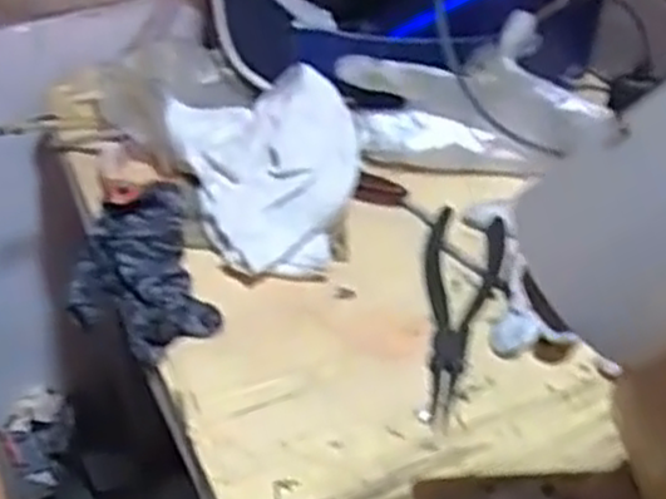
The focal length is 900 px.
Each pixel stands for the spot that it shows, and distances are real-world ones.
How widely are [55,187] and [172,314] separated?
0.346 metres

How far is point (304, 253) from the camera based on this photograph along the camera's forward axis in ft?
2.114

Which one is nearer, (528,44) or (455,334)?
(455,334)

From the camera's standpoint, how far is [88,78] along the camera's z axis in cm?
79.5

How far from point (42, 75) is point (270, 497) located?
476 millimetres

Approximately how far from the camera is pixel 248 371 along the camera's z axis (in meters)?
0.575

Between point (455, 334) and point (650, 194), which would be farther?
point (455, 334)

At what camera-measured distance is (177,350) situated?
1.916 ft

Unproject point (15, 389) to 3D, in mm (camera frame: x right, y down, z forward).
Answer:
(-373, 165, 1065)

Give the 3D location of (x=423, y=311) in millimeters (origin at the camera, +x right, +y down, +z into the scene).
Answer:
(63, 43, 624)

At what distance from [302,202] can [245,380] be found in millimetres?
155

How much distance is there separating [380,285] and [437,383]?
0.094 meters

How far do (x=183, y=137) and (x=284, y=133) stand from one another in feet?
0.258

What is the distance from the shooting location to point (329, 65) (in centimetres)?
70.7

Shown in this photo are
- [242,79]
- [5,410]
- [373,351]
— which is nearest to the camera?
[373,351]

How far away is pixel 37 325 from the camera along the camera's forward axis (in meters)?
1.001

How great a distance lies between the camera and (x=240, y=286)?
63.9cm

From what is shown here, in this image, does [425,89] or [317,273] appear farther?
[425,89]

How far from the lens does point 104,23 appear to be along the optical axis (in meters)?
0.831

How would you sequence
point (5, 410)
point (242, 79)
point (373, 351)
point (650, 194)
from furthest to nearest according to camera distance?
point (5, 410) > point (242, 79) > point (373, 351) > point (650, 194)

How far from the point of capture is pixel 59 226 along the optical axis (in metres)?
0.908

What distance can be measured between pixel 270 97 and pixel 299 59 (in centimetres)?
3.9

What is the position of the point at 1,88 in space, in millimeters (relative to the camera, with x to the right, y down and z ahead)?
(-294, -143, 811)
